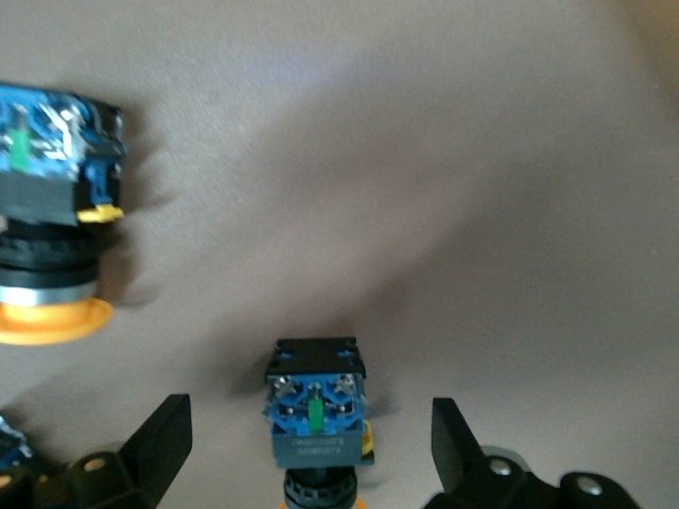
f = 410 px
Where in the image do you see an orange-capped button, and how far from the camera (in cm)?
column 316, row 415, 14 centimetres
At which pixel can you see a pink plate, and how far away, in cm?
I'd need a view that shows the pink plate, and this one doesn't.
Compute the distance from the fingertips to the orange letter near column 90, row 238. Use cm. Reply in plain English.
I don't see any orange letter in this image.
